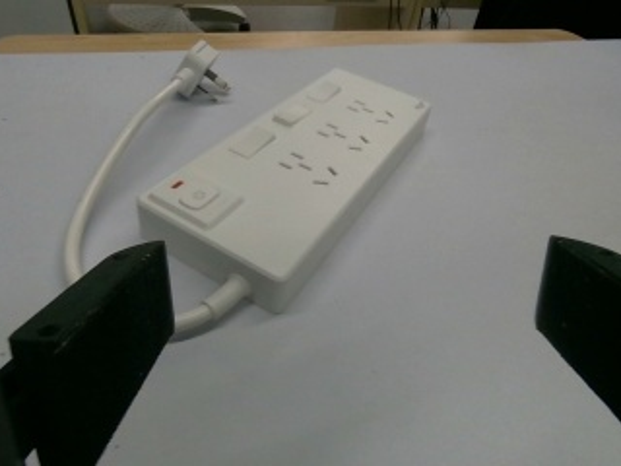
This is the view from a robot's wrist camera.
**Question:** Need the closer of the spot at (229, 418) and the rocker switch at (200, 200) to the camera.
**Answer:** the spot at (229, 418)

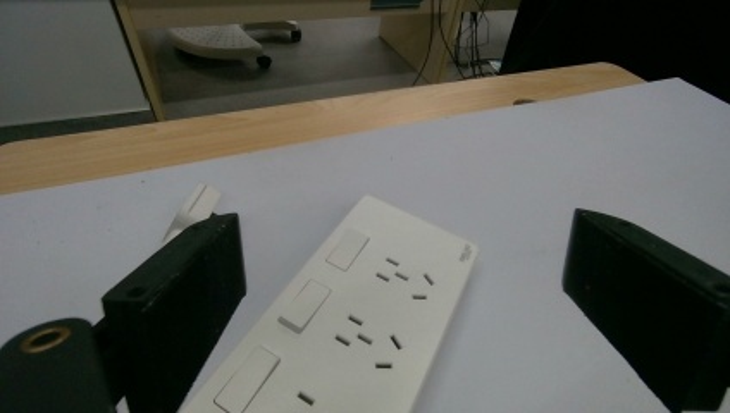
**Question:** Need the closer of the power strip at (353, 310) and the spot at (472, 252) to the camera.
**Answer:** the power strip at (353, 310)

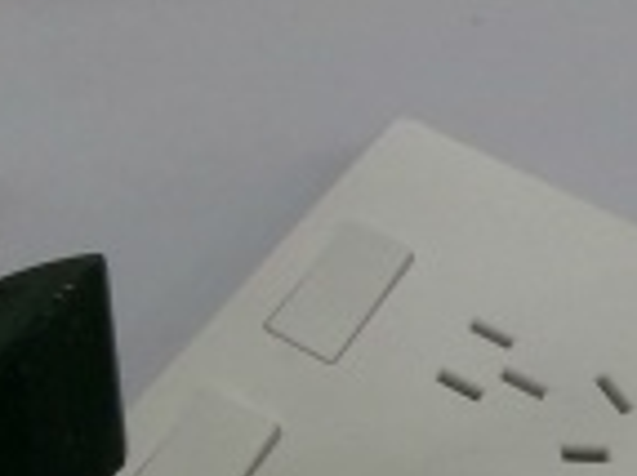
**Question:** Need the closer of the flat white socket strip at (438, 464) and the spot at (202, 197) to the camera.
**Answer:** the flat white socket strip at (438, 464)

